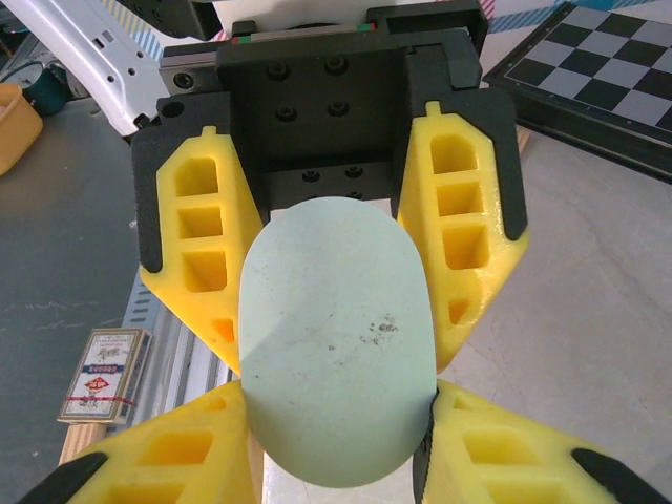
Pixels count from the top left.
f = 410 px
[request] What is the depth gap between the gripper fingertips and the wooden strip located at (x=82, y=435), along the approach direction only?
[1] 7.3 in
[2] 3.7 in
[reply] 1
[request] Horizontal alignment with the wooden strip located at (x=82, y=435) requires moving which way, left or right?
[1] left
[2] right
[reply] 1
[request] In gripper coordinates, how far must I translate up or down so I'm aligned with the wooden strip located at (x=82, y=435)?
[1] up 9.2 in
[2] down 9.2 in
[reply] 2
